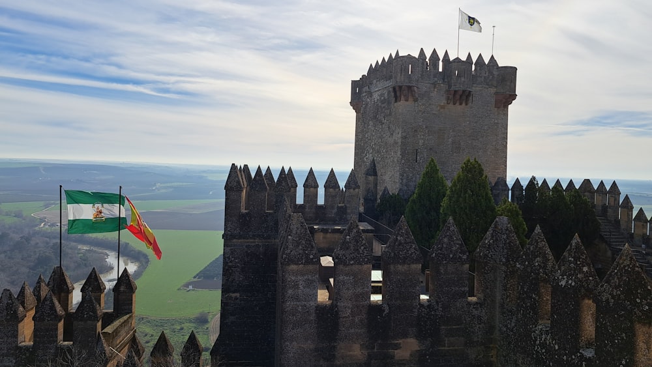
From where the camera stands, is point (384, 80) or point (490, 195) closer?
point (490, 195)

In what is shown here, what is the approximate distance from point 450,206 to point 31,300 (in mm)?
14512

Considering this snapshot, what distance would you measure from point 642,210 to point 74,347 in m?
26.9

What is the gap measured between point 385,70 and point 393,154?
557cm

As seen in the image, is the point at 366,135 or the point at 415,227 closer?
the point at 415,227

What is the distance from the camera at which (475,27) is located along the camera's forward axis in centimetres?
2973

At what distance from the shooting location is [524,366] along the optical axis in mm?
8719

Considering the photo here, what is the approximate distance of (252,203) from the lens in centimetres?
1472

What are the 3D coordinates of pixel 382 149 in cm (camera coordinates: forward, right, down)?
(3181, 370, -222)

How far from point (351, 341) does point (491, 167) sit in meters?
24.3

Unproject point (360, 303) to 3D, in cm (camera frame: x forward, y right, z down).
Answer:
(942, 68, 233)

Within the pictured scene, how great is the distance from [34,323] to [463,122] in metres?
26.0

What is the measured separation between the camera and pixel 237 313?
14.6 meters

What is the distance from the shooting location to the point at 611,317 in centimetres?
640

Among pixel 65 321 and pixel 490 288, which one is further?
pixel 65 321

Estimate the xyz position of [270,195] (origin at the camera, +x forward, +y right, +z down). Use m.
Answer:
(16.64, -1.91, 0.40)

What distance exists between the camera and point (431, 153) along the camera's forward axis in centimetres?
2986

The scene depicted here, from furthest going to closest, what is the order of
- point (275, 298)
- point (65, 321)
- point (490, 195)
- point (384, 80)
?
point (384, 80) → point (490, 195) → point (275, 298) → point (65, 321)

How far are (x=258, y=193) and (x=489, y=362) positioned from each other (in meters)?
7.98

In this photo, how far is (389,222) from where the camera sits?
26500mm

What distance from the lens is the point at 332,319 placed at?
30.8 feet

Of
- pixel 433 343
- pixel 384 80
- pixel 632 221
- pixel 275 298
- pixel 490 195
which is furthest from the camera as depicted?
pixel 384 80

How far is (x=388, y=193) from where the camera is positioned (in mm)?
28766
